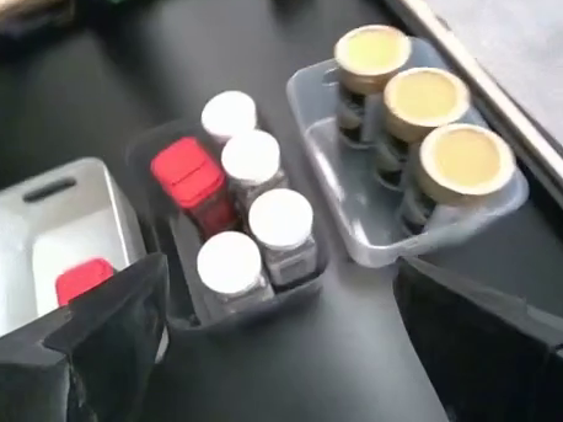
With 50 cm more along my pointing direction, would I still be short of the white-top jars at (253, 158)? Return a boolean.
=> False
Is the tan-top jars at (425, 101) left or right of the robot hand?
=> Confirmed: right.
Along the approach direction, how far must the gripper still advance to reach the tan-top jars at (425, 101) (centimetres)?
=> Looks like 22.9 cm.
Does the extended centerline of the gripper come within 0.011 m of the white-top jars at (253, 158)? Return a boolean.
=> False
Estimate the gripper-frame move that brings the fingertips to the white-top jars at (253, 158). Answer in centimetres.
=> Go 0.4 cm left, 2.4 cm down and 22.2 cm forward.
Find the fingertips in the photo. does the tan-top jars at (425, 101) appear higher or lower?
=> In the photo, the tan-top jars at (425, 101) appears higher than the fingertips.
